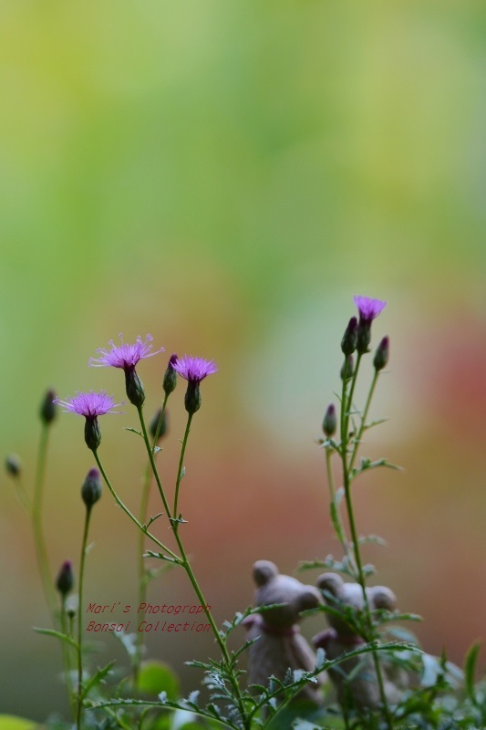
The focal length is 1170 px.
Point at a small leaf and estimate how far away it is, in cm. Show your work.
Location: (470, 669)
Endpoints: (470, 698), (473, 644)
Size in the image = √((473 − 470)² + (698 − 644)²) = 54 px
Real size ≈ 2.0 cm
Distance from the camera = focal length × real size ÷ size in the image = 1170 × 2.0 ÷ 54 = 43.3 cm
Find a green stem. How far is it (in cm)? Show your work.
Location: (354, 526)
Endpoints: (359, 354), (389, 729)
Size in the image = √((389 − 359)² + (729 − 354)²) = 376 px
Real size ≈ 11.8 cm
Distance from the camera = focal length × real size ÷ size in the image = 1170 × 11.8 ÷ 376 = 36.7 cm
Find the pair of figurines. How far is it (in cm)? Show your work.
Location: (333, 641)
Endpoints: (256, 597), (402, 692)
Size in the image = √((402 − 256)² + (692 − 597)²) = 174 px
Real size ≈ 6.0 cm
Distance from the camera = focal length × real size ÷ size in the image = 1170 × 6.0 ÷ 174 = 40.3 cm
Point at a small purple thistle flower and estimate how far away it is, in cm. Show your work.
Location: (124, 354)
Endpoints: (87, 363), (162, 348)
Size in the image = √((162 − 87)² + (363 − 348)²) = 76 px
Real size ≈ 2.3 cm
Distance from the camera = focal length × real size ÷ size in the image = 1170 × 2.3 ÷ 76 = 35.4 cm
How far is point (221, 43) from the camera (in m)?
0.60
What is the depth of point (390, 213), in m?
0.60
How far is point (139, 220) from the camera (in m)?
0.60
